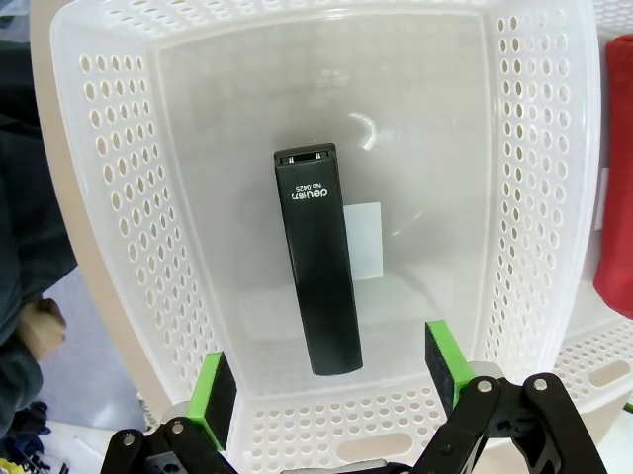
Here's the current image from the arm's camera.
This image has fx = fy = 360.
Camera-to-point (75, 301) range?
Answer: 1231 mm
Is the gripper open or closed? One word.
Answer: Open
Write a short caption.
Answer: A long black object lies in a white plastic basket in front of a robot gripper.
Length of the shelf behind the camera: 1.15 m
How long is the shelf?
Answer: 1.15 m
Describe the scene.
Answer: A white plastic basket with perforated sides holds a long black object with white lettering, lying beside a small white rectangle. Two black gripper fingers with green edges reach in from the bottom of the view. Something red is partly visible at the right, and part of a person in dark clothing is at the left.
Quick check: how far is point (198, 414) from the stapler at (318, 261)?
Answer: 90 mm
